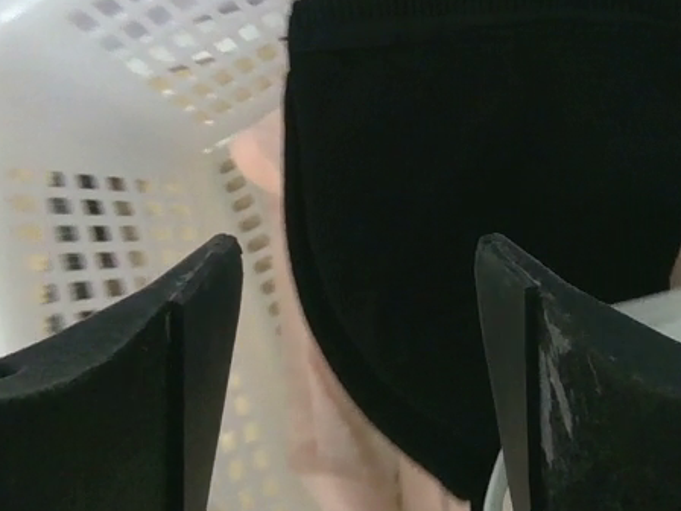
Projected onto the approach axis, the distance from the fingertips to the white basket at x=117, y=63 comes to 10 cm.
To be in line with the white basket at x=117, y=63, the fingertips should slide 9 cm left.
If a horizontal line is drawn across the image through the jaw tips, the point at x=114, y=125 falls above it.
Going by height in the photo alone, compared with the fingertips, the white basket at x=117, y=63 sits higher.
